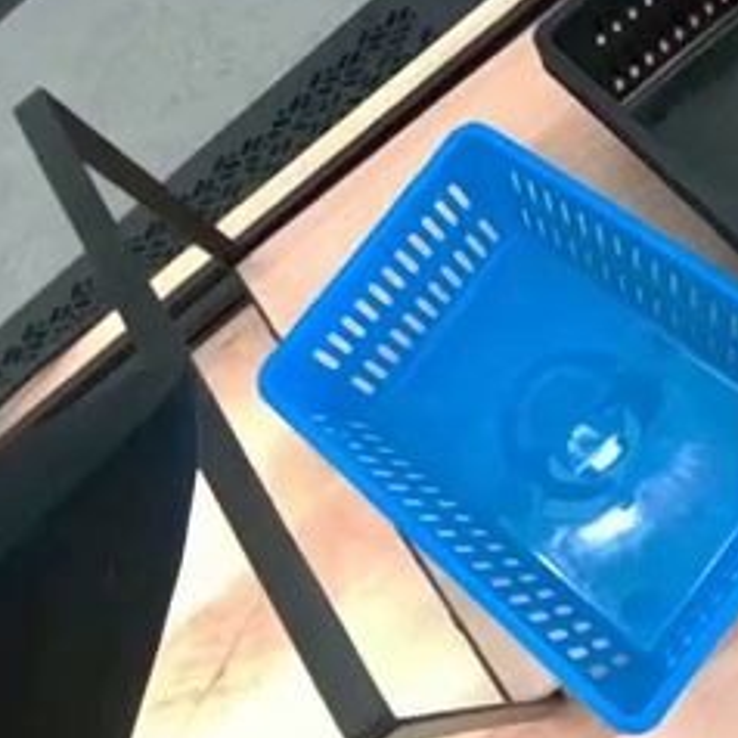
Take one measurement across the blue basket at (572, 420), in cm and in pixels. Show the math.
True span ≈ 11.9 cm
Edge pixels: (434, 581), (683, 244)
Span in pixels = sqrt((683 - 434)^2 + (581 - 244)^2) = 419 px
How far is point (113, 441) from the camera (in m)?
0.083
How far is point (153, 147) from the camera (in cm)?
164.1
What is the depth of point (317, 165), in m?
0.442
